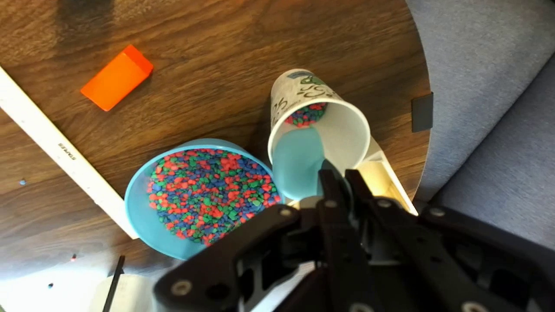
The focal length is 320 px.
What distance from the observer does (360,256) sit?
9.0cm

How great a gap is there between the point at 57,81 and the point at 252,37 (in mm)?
202

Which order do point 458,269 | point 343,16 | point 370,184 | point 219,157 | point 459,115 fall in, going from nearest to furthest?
point 458,269, point 343,16, point 219,157, point 370,184, point 459,115

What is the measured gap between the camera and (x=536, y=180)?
3.581 ft

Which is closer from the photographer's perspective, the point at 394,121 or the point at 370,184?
the point at 394,121

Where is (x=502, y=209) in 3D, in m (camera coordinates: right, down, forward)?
(0.815, 0.190, 1.168)

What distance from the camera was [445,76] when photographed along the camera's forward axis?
1.063m

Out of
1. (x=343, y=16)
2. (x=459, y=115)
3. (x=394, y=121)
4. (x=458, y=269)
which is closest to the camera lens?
(x=458, y=269)

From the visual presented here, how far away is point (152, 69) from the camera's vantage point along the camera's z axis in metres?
0.319

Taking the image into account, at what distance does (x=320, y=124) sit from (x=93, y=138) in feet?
0.845

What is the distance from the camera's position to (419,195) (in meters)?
1.388

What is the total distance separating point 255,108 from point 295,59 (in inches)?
2.82

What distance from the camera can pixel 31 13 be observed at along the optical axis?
0.286 m

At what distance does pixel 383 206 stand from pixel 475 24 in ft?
3.610

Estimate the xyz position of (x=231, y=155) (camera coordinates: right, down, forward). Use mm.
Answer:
(-54, -2, 355)

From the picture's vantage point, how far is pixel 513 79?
110.3 cm

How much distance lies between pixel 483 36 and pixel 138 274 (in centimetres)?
114.4

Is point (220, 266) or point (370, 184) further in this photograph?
point (370, 184)

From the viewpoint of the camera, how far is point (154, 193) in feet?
1.220

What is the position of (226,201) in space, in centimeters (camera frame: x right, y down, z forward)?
(-6.6, 5.4, 39.0)

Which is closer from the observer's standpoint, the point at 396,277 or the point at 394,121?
the point at 396,277

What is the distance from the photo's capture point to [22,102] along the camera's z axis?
1.064 ft

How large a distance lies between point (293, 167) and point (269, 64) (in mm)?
190
